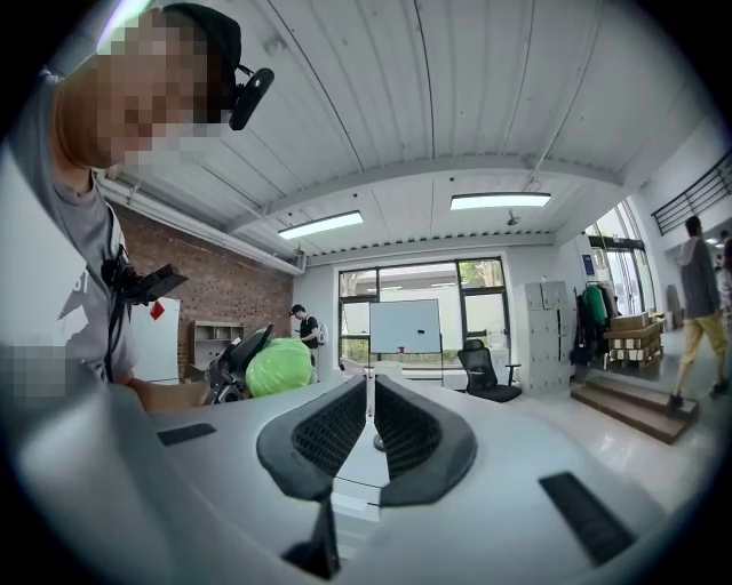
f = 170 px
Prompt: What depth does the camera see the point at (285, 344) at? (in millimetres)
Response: I'd estimate 214 mm.

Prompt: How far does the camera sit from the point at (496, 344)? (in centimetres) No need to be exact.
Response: Roughly 228 cm from the viewpoint.

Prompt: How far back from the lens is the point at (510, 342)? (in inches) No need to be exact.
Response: That's 105 in.

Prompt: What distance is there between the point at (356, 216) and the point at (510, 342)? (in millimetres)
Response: Just about 3486 mm.

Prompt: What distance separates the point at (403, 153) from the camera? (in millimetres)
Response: 1379 mm.

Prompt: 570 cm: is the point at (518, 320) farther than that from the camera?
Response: No.

